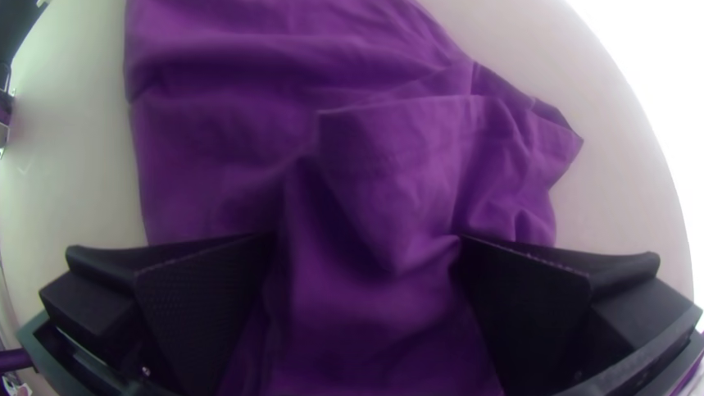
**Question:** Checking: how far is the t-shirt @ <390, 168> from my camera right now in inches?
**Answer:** Somewhere near 3.2 in.

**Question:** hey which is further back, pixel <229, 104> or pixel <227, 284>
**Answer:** It would be pixel <229, 104>.

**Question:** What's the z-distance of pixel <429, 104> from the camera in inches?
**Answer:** It's 3.5 in away.

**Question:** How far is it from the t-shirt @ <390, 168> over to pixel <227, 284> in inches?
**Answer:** The distance is about 2.3 in.

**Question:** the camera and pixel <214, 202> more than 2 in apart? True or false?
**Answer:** true

